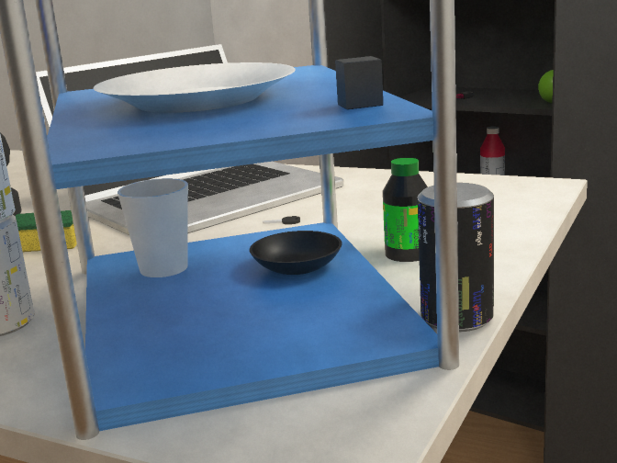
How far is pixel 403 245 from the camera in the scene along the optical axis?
0.895 m

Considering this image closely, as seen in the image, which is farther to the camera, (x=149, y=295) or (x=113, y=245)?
(x=113, y=245)

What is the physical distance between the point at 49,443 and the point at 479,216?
1.281ft

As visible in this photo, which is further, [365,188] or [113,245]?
[365,188]

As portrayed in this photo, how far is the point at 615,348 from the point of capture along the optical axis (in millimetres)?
1619

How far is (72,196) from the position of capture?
2.973 ft

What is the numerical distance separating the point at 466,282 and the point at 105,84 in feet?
1.239

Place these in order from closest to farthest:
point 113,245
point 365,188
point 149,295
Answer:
point 149,295, point 113,245, point 365,188

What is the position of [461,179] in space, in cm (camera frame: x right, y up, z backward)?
(22.3, 7.6, -119.6)

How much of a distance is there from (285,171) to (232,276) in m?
0.442

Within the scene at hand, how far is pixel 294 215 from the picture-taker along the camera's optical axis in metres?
1.090

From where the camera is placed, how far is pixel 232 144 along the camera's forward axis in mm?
575

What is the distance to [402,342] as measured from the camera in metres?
0.681

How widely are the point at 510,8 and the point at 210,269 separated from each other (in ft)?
4.386

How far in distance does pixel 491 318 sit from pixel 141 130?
0.350 meters

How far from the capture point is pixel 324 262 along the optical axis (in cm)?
82.5

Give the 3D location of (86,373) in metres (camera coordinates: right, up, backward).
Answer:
(-0.162, -0.104, -0.594)

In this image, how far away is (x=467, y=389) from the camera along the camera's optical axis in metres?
0.650

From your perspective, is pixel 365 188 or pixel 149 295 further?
pixel 365 188

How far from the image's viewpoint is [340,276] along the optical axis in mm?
830

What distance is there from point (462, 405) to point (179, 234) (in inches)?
14.15

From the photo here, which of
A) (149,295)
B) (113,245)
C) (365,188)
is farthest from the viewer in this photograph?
(365,188)

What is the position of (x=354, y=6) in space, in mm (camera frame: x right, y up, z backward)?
(95, 462, -1683)
